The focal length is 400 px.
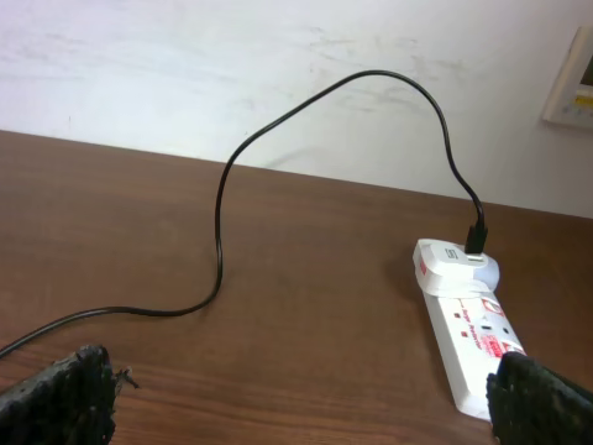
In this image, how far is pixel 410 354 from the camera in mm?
332

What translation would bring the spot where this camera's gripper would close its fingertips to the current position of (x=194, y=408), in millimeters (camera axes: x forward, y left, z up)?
(170, 69, -88)

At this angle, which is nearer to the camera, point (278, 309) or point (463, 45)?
point (278, 309)

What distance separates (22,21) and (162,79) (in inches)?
7.51

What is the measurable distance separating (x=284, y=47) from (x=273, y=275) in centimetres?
31.5

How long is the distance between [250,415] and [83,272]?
0.207 m

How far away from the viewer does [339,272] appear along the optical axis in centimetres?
41.8

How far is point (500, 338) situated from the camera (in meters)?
0.322

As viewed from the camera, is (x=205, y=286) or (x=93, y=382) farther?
(x=205, y=286)

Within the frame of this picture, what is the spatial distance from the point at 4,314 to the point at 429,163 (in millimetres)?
543

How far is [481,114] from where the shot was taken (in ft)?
1.851

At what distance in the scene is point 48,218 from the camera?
1.416 ft

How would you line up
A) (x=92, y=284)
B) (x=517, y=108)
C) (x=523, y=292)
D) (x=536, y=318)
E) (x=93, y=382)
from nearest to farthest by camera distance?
(x=93, y=382) < (x=92, y=284) < (x=536, y=318) < (x=523, y=292) < (x=517, y=108)

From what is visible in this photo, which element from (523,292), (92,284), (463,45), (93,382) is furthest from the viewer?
(463,45)

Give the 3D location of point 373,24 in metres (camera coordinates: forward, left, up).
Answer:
(0.513, -0.100, 0.256)

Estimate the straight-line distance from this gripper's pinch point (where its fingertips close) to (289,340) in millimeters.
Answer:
240

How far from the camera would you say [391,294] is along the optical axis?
39.6 centimetres

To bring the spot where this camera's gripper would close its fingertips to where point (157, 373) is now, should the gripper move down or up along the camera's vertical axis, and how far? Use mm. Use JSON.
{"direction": "down", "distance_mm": 72}

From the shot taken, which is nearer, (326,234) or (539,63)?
(326,234)

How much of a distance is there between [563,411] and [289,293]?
1.035 ft

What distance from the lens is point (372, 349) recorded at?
33.1 cm

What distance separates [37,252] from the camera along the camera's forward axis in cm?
37.9

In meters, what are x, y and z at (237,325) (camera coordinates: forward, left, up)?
(0.335, 0.048, -0.086)

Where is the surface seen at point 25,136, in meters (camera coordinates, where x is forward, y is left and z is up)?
(0.605, 0.405, 0.129)

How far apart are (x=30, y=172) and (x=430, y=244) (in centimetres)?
49.1

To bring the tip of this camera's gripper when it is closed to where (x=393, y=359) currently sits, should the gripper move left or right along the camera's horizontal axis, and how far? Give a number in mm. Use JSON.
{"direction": "right", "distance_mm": 77}

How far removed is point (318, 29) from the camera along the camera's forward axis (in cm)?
52.0
